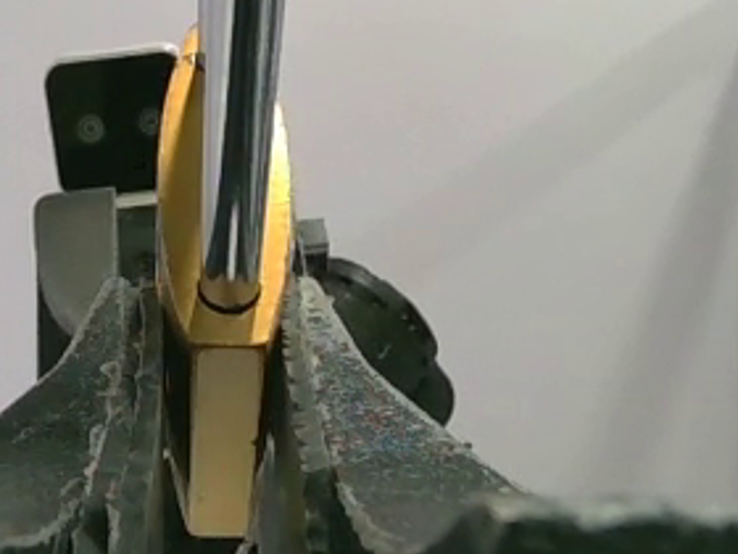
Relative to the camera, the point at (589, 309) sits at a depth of 78.5 cm.
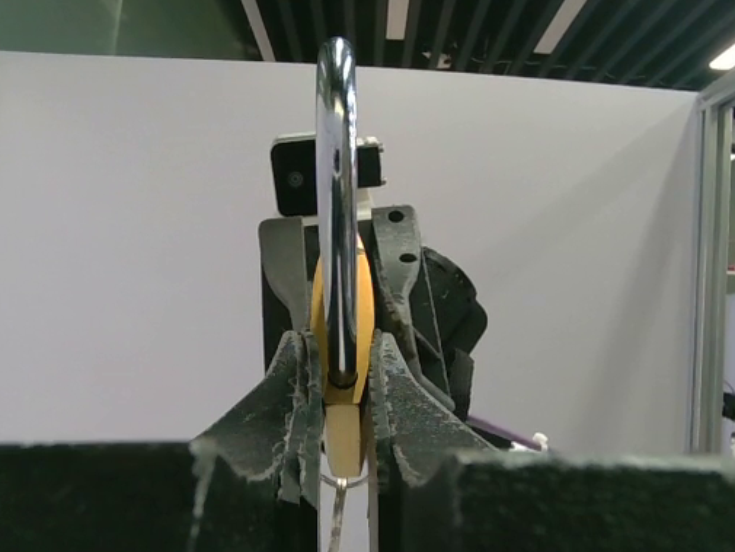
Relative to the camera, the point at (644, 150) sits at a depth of 77.7 cm.
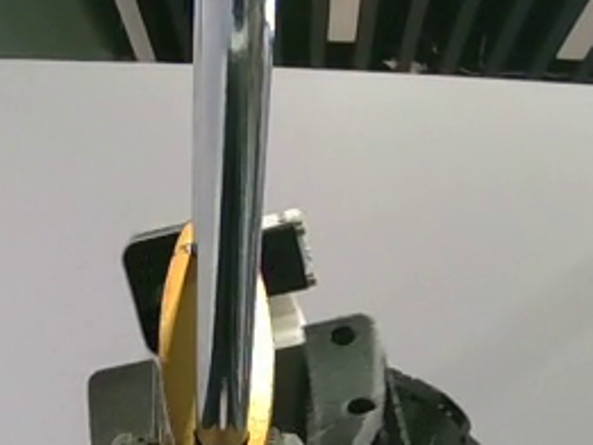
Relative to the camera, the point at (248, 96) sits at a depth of 9.2 cm.
